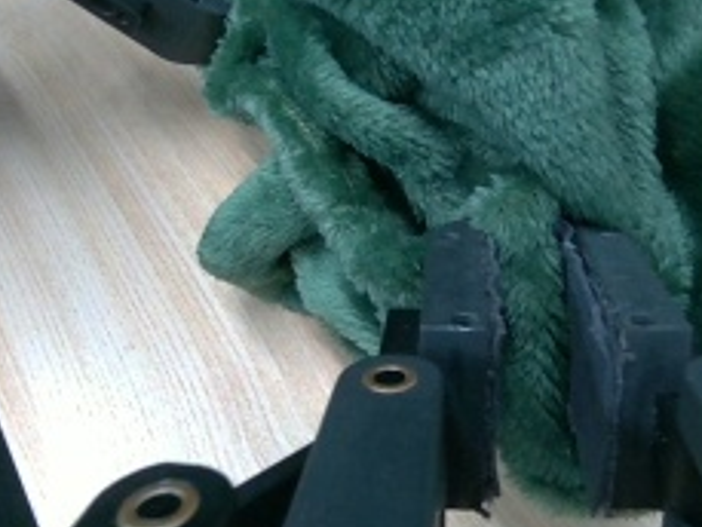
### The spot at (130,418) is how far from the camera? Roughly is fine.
17 centimeters

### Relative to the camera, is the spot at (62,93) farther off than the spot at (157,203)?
Yes

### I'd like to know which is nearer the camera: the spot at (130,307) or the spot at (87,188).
The spot at (130,307)

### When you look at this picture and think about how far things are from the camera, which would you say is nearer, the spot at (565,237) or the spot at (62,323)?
The spot at (565,237)

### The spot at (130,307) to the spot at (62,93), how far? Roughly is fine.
10 centimeters

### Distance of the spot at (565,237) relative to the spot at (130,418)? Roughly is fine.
12 centimeters

